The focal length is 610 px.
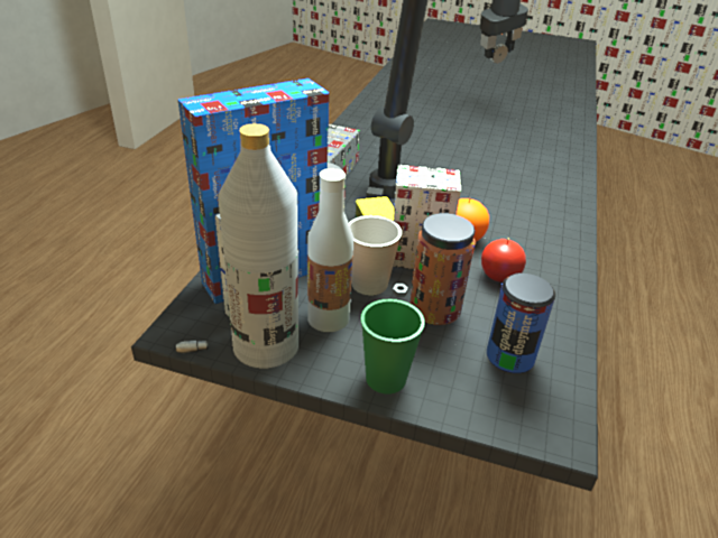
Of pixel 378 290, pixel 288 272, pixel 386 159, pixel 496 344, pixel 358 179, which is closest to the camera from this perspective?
pixel 288 272

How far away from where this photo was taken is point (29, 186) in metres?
2.590

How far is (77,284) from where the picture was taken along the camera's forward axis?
2.085 metres

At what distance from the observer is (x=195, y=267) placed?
2.195 meters

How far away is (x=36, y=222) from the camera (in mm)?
2374

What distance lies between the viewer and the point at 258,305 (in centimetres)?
72.7

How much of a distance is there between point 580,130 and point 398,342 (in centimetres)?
100.6

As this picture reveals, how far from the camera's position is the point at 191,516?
1425 millimetres

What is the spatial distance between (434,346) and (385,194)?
1.313 feet

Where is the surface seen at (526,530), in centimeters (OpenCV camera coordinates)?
(39.6, 61.9, 143.8)

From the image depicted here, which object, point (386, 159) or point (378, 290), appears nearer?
point (378, 290)

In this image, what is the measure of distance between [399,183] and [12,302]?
1.638 meters

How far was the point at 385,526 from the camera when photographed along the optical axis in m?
1.429

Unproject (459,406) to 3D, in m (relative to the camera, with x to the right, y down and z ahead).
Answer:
(0.125, 0.171, 0.756)

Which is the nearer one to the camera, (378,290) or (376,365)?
(376,365)

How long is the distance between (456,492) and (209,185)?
107.9 centimetres

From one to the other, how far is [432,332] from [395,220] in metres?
0.184

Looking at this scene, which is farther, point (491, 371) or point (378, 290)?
point (378, 290)

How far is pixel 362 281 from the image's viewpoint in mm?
907

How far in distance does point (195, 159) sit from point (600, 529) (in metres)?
1.288

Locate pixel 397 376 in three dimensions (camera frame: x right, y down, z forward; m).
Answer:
(0.047, 0.131, 0.744)

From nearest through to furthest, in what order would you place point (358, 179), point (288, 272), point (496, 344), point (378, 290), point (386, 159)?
point (288, 272) < point (496, 344) < point (378, 290) < point (386, 159) < point (358, 179)

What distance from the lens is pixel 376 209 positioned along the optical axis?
1.060 metres
